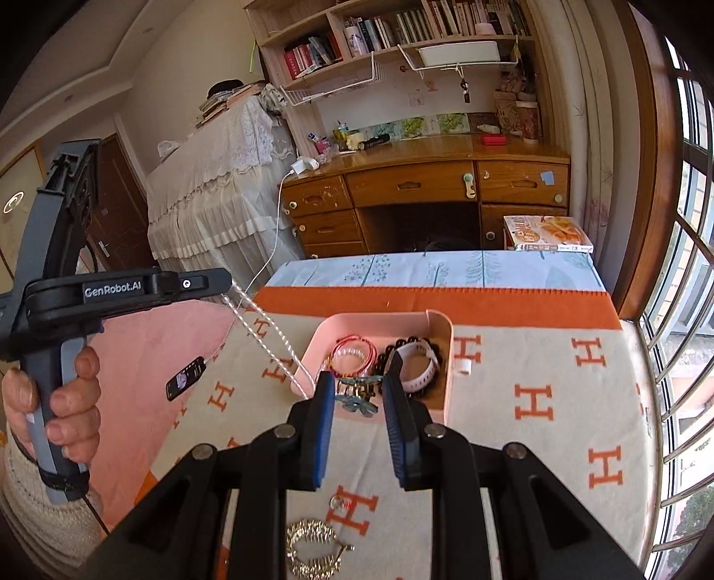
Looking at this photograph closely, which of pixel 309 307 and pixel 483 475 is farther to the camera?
pixel 309 307

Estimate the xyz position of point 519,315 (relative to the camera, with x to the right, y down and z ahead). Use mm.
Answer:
(222, 11, 328)

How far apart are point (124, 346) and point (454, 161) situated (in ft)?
5.128

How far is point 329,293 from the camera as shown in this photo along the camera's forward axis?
49.2 centimetres

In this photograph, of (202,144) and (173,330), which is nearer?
(173,330)

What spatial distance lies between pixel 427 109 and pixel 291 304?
1228mm

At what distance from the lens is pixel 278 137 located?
1133 millimetres

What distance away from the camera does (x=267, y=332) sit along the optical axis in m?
0.461

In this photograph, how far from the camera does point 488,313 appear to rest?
34.9 cm

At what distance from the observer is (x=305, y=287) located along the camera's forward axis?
20.78 inches

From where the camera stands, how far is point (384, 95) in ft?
3.549

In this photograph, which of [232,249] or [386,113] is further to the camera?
[232,249]

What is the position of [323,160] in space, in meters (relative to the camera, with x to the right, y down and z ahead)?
(-0.161, -0.690, 1.141)

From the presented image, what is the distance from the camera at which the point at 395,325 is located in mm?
350

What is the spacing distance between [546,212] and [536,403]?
2.642 feet

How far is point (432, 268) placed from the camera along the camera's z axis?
0.461 m

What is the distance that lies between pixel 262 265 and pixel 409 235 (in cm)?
78.6

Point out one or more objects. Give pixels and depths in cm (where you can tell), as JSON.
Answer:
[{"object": "strand", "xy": [260, 342]}, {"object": "pink tray", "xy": [440, 322], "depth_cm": 31.8}, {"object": "white watch", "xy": [420, 366]}, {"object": "small white ring", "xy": [463, 367]}, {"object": "phone", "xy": [185, 378], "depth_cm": 63.9}, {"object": "wooden desk", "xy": [424, 188], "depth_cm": 88.7}]
